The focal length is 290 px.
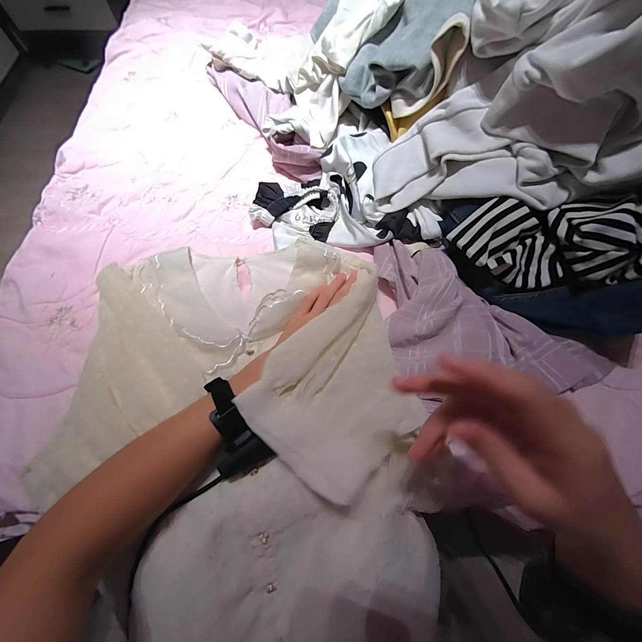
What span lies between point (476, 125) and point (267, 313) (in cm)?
38.4

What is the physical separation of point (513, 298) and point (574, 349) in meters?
0.101

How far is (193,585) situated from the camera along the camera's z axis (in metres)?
0.301

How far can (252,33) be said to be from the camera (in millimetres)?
675

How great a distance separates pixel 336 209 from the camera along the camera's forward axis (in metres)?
0.472

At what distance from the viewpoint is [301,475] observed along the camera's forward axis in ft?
0.957

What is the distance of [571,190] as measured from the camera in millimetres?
395

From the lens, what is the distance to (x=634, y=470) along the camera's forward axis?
0.348 metres

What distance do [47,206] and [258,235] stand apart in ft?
1.142

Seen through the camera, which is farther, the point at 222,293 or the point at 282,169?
the point at 282,169

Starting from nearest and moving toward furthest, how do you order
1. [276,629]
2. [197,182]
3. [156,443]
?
[156,443]
[276,629]
[197,182]

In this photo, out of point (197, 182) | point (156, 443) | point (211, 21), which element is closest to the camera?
point (156, 443)

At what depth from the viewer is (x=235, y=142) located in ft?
1.833

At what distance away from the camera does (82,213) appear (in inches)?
18.35

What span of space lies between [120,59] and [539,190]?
2.914 feet

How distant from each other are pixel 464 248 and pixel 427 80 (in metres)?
0.268

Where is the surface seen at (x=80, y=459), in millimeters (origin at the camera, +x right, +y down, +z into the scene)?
(-264, 152, 324)

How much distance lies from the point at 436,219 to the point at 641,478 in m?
0.403

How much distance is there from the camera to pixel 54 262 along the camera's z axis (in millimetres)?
431

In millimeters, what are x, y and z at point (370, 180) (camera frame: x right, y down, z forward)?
(80, -226, 473)

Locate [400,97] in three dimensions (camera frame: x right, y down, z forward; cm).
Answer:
(12.2, -34.0, 44.8)

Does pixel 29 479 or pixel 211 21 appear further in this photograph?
pixel 211 21

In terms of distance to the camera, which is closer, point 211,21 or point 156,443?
point 156,443
